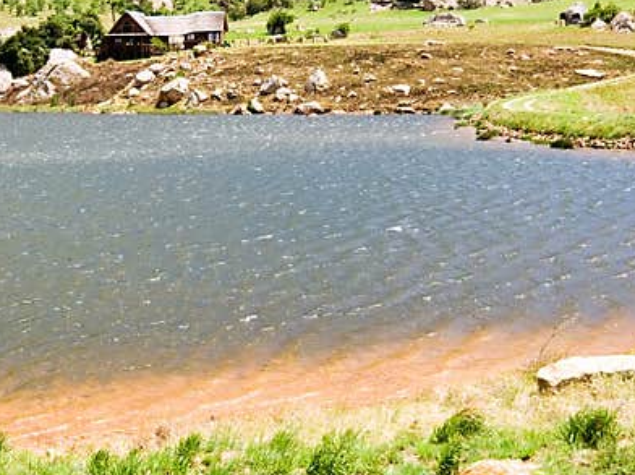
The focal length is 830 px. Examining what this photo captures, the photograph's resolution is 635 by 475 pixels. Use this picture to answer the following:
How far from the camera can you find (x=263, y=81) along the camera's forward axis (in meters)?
70.4

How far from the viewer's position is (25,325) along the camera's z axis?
17.1m

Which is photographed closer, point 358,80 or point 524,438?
point 524,438

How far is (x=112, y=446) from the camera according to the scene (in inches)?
450

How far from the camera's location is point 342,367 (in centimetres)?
1543

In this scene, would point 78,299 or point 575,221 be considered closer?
point 78,299

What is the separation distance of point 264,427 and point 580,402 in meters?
4.27

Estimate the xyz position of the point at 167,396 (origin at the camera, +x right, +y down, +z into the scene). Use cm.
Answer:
(-252, 263, 1392)

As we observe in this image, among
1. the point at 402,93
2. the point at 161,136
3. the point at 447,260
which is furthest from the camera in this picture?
the point at 402,93

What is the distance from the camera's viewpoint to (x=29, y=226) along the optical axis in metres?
26.6

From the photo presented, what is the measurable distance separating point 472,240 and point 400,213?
4078mm

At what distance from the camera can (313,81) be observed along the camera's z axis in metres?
68.7

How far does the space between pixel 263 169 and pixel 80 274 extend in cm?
1823

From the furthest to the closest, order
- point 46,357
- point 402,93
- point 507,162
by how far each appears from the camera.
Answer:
point 402,93
point 507,162
point 46,357

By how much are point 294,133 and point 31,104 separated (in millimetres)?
32769

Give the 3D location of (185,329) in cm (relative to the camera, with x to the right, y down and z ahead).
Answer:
(-273, 188, 1706)

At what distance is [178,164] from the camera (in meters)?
40.0

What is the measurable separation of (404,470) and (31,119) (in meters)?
62.0

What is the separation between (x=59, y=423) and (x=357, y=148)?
3389 centimetres

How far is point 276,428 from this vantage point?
11.8 m

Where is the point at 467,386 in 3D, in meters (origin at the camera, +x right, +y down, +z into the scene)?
(2.29, 2.31, 13.91)

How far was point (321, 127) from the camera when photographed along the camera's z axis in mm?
56295

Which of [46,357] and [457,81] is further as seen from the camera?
[457,81]
